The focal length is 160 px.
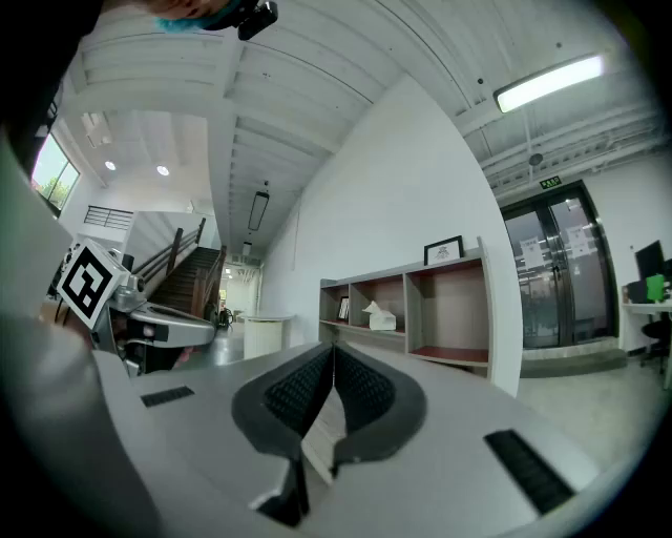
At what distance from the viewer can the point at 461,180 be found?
47.4 centimetres

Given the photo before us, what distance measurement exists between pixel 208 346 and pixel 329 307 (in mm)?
2907

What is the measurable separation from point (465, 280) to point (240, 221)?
394.2cm

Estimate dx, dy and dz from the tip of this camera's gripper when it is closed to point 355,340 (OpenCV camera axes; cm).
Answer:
(11.9, 36.8, 73.5)

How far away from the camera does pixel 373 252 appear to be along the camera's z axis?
0.85 m

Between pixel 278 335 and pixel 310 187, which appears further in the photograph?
pixel 310 187

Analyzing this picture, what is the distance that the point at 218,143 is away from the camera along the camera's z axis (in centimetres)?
128.8

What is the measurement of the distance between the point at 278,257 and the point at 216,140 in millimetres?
2087

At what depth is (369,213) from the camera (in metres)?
0.93

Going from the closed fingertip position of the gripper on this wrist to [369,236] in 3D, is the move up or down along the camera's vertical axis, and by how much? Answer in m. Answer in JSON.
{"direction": "up", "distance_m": 0.224}

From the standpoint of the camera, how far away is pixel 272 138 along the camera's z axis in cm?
144.4

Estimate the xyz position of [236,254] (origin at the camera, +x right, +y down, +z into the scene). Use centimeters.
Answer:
(-313.2, -36.8, 454.6)

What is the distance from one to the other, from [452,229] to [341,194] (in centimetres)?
95.9

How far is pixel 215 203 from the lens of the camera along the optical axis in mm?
2318

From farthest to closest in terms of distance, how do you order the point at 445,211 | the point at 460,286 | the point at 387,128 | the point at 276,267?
the point at 276,267 → the point at 387,128 → the point at 445,211 → the point at 460,286

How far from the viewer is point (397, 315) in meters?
0.65

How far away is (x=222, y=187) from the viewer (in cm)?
202.7

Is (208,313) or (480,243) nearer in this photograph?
(480,243)

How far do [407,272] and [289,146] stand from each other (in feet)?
6.43

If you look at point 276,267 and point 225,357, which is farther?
point 276,267

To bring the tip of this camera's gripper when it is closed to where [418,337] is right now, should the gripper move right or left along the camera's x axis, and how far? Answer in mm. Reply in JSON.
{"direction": "right", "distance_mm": 302}

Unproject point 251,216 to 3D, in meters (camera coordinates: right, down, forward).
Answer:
(-1.438, -0.846, 2.462)

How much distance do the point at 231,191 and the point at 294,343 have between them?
2602 millimetres

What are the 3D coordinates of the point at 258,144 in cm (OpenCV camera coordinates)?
(-91.3, -145.2, 150.1)

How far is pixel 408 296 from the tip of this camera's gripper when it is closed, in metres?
0.47

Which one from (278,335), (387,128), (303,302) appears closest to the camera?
(387,128)

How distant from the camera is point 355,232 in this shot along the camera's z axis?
3.338 feet
